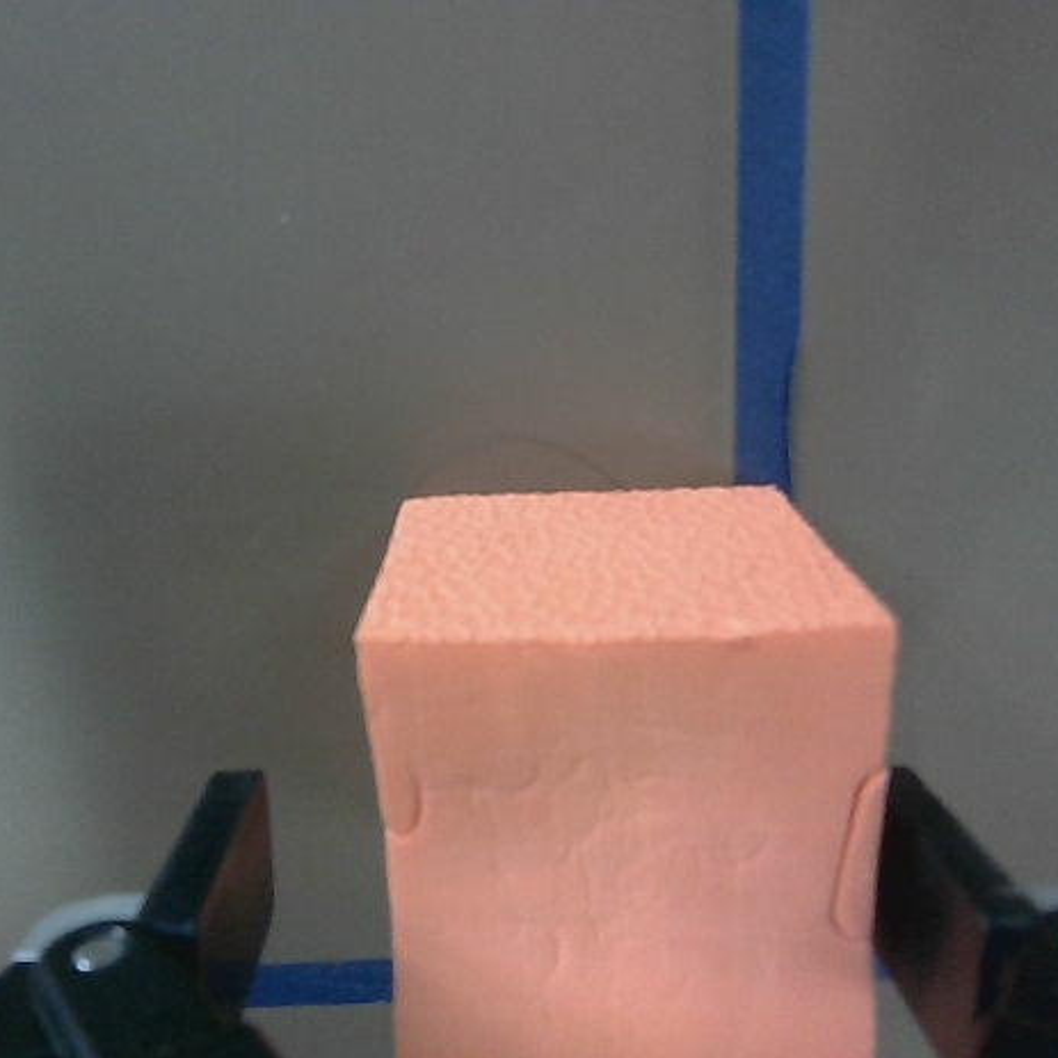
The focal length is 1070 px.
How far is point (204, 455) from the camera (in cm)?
17.3
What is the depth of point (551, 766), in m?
0.12
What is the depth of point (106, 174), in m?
0.16
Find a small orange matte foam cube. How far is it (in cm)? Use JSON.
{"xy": [629, 686], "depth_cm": 11.7}
